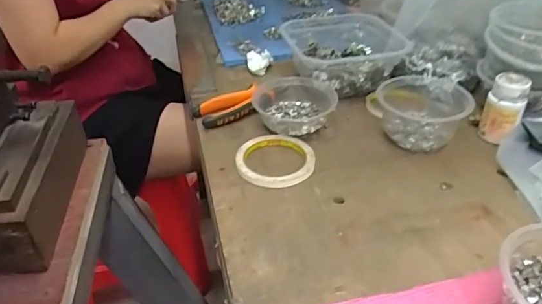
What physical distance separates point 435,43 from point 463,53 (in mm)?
44

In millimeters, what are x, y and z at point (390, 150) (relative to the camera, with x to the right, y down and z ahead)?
(155, -2, 583)

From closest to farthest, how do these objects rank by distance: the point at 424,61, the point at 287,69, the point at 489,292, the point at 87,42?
1. the point at 489,292
2. the point at 424,61
3. the point at 287,69
4. the point at 87,42

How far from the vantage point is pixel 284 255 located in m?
0.441

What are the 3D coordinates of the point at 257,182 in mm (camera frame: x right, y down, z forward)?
(-17, 36, 528)

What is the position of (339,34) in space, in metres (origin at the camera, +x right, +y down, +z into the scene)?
(0.127, -0.219, 0.831)

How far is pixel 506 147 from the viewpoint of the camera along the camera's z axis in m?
0.560

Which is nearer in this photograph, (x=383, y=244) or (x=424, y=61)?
(x=383, y=244)

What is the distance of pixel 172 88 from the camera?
39.78 inches

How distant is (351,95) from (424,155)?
16.1cm

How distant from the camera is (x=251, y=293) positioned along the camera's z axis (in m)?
0.407

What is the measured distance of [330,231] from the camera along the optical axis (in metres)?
0.467

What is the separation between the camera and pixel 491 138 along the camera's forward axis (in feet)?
1.898

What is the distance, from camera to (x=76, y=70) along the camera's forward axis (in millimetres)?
828

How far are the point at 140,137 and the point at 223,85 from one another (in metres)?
0.274

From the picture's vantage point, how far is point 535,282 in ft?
1.158

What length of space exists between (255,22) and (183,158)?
0.320m

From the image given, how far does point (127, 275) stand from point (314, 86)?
0.519 meters

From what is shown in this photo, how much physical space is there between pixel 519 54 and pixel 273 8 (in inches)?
20.15

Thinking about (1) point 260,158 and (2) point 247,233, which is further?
(1) point 260,158

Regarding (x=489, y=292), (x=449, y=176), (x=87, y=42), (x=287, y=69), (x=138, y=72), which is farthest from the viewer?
(x=138, y=72)

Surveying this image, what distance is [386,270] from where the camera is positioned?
424 millimetres

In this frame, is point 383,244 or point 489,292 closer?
point 489,292
